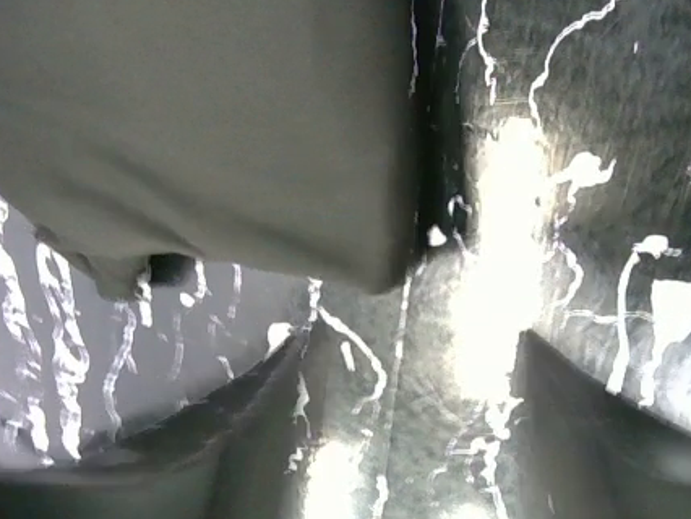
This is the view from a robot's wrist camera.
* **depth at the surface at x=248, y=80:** 20 centimetres
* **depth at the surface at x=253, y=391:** 11 centimetres
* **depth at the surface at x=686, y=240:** 17 centimetres
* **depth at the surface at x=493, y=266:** 21 centimetres
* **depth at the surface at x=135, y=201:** 24 centimetres
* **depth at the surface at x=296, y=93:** 19 centimetres
